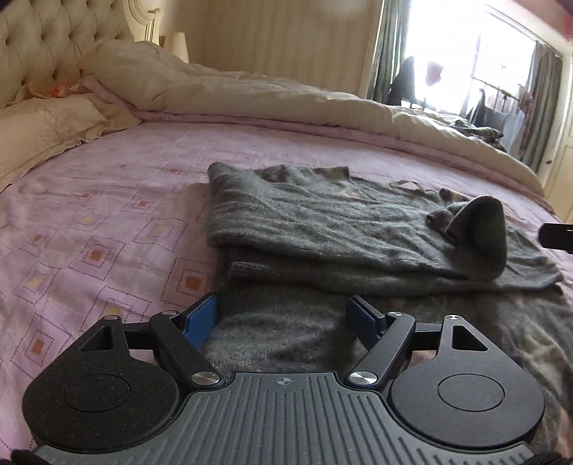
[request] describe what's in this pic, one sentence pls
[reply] A folded grey garment lies on more grey fabric on a bed with a pink patterned sheet, with black gripper jaws with blue pads in the foreground and a bright window behind.
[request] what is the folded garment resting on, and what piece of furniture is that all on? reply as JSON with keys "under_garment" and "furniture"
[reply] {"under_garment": "grey fabric", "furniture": "bed"}
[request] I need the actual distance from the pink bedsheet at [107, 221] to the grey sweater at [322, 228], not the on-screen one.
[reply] 18.5 centimetres
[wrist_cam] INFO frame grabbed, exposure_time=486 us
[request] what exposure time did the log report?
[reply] 486 us
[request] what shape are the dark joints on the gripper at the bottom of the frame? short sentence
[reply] They are round, like discs.
